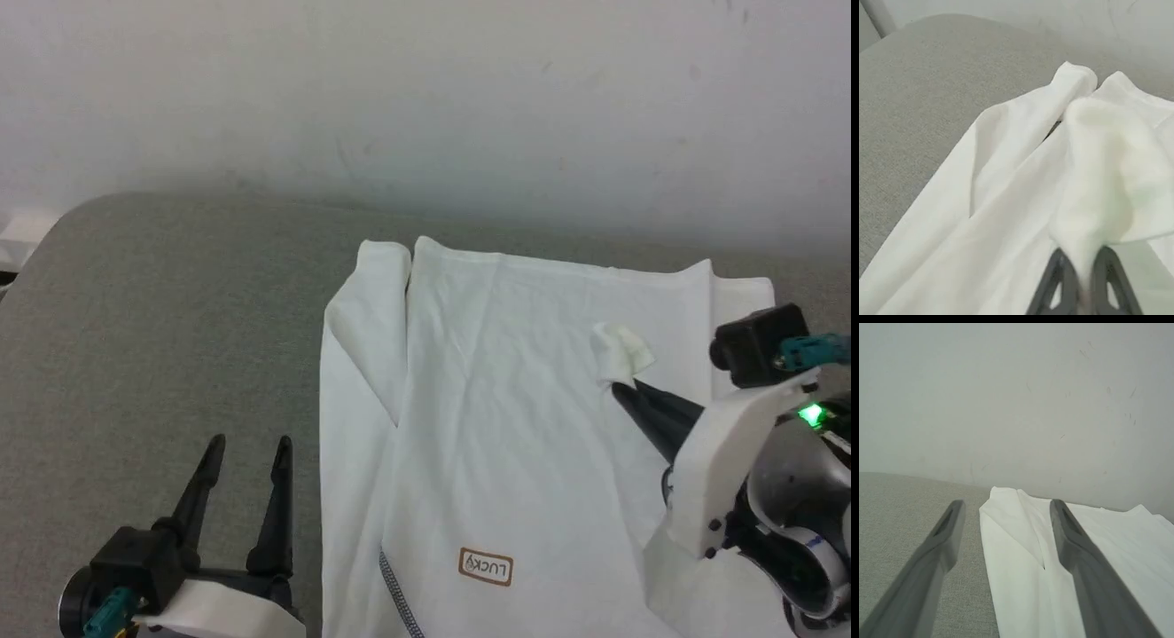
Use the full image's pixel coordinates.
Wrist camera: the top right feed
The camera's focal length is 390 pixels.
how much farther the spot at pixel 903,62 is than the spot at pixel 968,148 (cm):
19.1
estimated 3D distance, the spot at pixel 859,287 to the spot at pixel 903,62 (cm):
34.2
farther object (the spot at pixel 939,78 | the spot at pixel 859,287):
spot at pixel 939,78
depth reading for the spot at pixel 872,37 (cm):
133.0
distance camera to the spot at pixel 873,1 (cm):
121.2
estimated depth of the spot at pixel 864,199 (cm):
39.0
